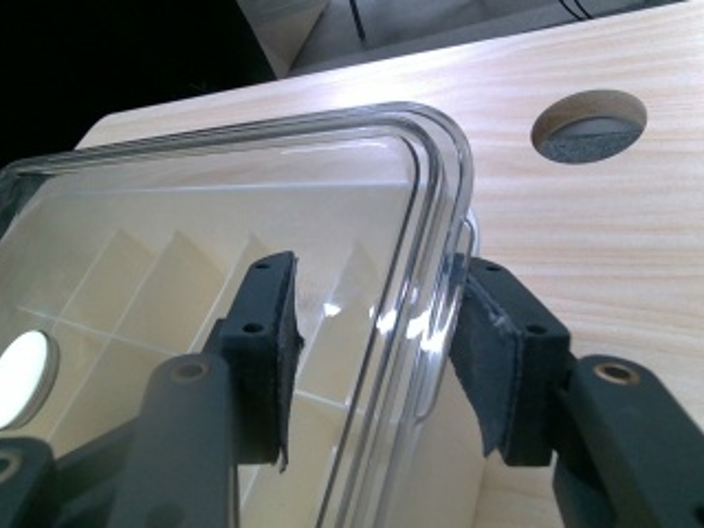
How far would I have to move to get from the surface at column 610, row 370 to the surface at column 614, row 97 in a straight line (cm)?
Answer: About 21.4 cm
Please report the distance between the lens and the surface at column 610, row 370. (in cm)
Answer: About 7.3 cm
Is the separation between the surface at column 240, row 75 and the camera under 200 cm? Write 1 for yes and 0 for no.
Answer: 1
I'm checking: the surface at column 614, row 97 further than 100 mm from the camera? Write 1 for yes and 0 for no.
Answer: 1
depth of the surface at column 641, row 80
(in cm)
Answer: About 23.5 cm
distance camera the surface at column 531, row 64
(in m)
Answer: About 0.274 m
